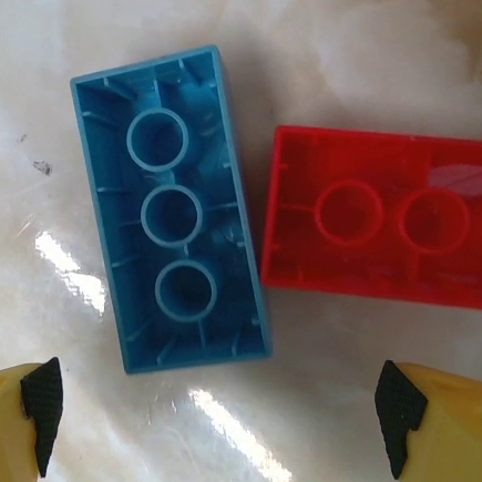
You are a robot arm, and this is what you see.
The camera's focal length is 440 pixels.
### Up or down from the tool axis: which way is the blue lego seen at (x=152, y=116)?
up

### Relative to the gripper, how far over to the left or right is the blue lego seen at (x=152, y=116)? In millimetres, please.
left: 14 millimetres

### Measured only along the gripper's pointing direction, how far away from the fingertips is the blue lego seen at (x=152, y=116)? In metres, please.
about 0.025 metres

